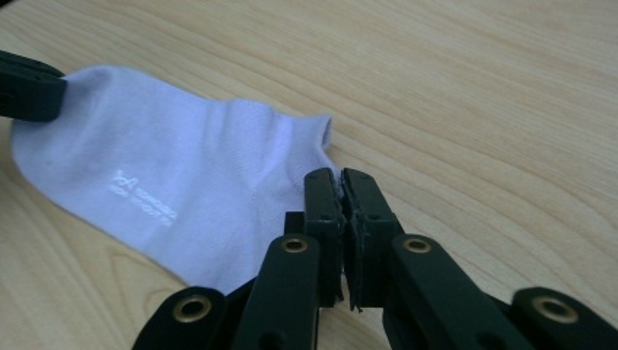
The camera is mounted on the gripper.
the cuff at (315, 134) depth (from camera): 13.4 cm
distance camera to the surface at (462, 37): 18.2 cm
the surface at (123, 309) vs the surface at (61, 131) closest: The surface at (123, 309)
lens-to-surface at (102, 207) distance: 15.3 cm
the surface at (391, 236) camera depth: 7.5 cm
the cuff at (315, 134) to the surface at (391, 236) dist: 6.9 cm
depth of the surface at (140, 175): 15.6 cm
